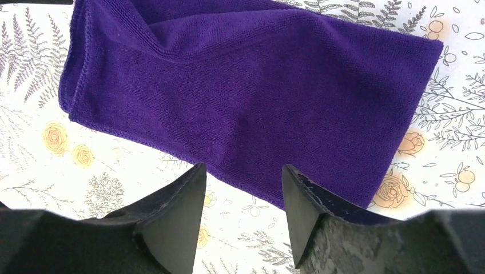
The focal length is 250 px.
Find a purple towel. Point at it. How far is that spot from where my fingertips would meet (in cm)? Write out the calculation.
Where the fingertips would meet: pixel (243, 168), depth ~ 14.9 cm
Purple towel: pixel (251, 85), depth ~ 19.3 cm
Ahead = object depth - fingertip depth = 19.3 - 14.9 = 4.4 cm
Right of the fingertips ~ 0.6 cm
Down from the fingertips ~ -6.0 cm
Straight-line distance = sqrt(ahead**2 + right**2 + down**2) = sqrt(4.4**2 + 0.6**2 + (-6.0)**2) = 7.5 cm
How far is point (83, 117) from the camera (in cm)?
22.0
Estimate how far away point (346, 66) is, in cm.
17.3
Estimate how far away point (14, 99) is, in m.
0.277
